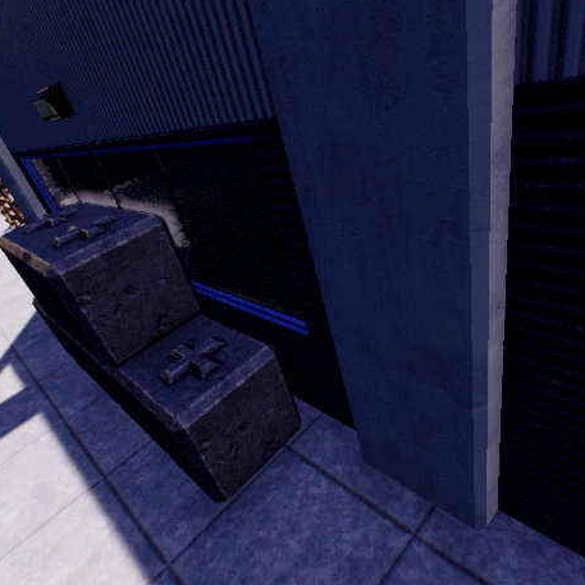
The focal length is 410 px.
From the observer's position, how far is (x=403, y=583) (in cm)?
239

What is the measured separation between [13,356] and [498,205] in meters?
7.10

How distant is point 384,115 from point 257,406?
90.3 inches

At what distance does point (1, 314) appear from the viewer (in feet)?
26.2

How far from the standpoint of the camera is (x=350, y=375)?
2658mm

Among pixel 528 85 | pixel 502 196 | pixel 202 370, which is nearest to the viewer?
pixel 528 85

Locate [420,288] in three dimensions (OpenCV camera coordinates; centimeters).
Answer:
(58, -1, 185)

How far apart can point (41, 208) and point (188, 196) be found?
5272mm

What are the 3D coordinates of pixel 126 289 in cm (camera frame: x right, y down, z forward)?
(-133, -1, 328)

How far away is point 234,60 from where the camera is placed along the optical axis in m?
2.26

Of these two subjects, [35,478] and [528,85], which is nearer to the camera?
[528,85]

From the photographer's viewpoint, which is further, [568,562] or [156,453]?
[156,453]

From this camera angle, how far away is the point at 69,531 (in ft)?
10.8

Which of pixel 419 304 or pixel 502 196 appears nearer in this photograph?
pixel 502 196

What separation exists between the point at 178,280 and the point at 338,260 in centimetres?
189

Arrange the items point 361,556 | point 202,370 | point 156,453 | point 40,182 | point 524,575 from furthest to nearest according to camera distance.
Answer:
point 40,182 → point 156,453 → point 202,370 → point 361,556 → point 524,575

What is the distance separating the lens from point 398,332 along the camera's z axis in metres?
2.10

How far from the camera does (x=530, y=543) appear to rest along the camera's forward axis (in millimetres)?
2406

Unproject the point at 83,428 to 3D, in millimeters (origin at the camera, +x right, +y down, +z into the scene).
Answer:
(-2291, 1504, 4409)

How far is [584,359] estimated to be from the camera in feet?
5.55

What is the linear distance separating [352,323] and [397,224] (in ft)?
2.47

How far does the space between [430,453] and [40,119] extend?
18.2ft

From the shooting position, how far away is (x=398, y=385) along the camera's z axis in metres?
2.34
